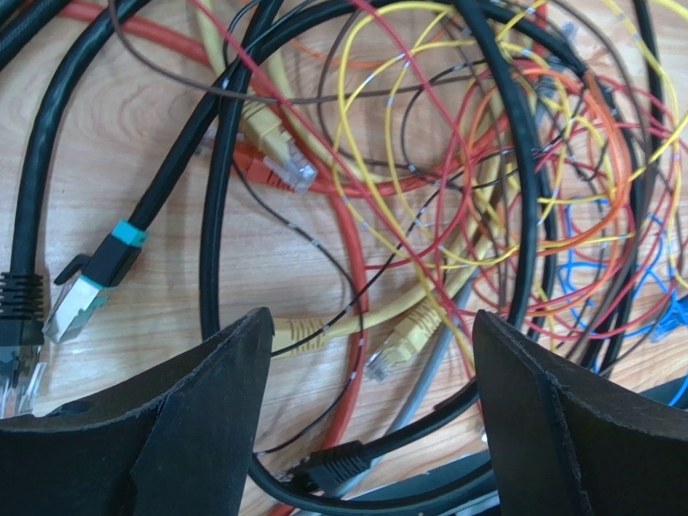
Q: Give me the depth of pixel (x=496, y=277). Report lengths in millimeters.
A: 227 millimeters
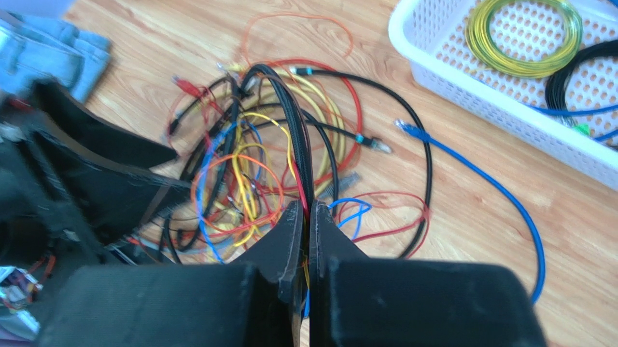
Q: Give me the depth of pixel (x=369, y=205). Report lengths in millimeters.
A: 368 millimeters
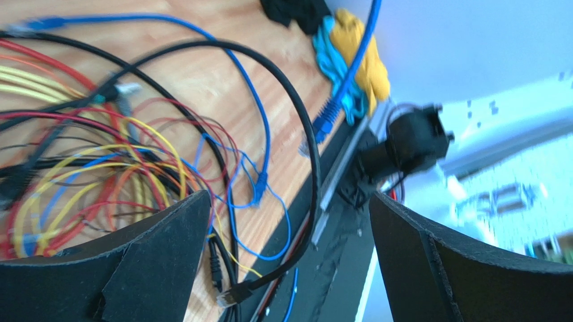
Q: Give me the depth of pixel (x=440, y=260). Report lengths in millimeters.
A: 79 millimeters
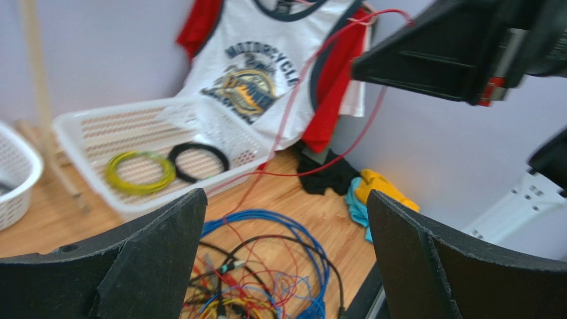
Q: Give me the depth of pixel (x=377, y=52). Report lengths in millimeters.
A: 202 millimeters
